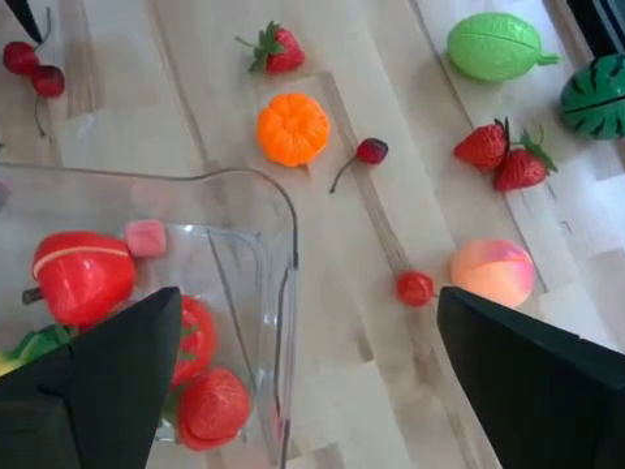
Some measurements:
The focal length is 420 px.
The distance between the lens and the light green fruit located at (498, 47) is 323 mm.
Point (241, 104) appears at a camera distance of 332 mm.
The depth of point (606, 310) is 339 mm.
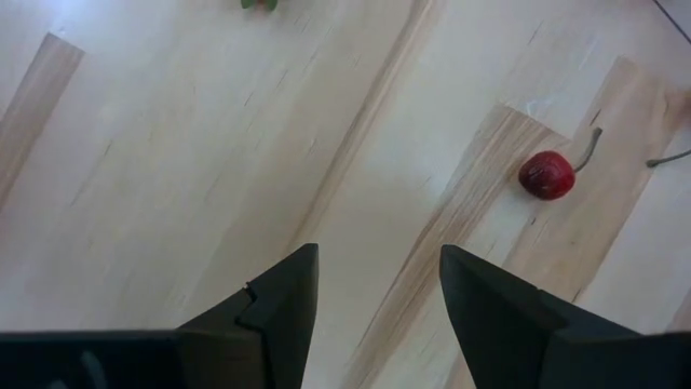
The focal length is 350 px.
The distance between the lens and the red cherry located at (545, 172) is 159 mm.
Point (358, 356) appears at a camera distance of 178 mm.
The depth of point (586, 67) is 174 mm.
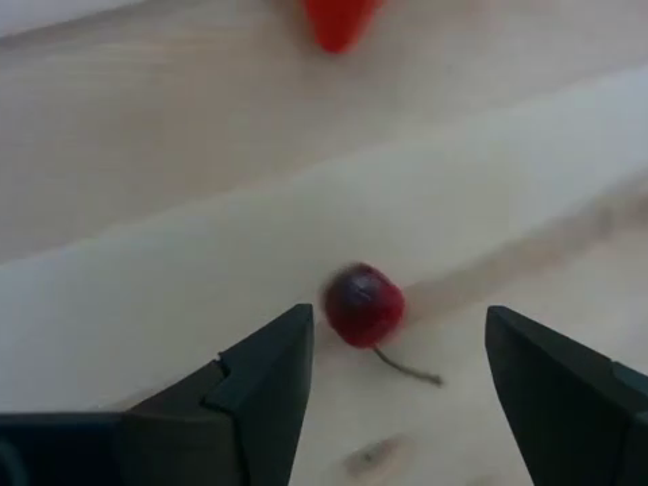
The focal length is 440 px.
The distance between the lens and point (402, 205) is 134 mm.
Point (478, 230) appears at a camera distance of 139 mm.
The depth of the small dark red cherry located at (365, 307) is 115 mm.
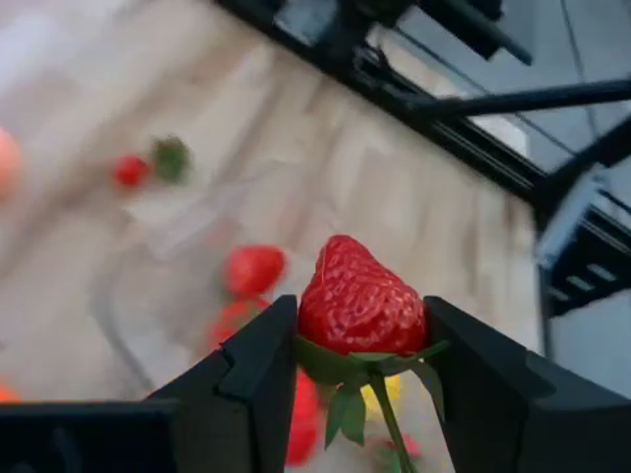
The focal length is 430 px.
The distance between the lens and the red toy strawberry located at (359, 305) is 90 mm.
Point (270, 107) appears at a camera distance of 482 mm.
The depth of point (381, 233) is 462 mm.
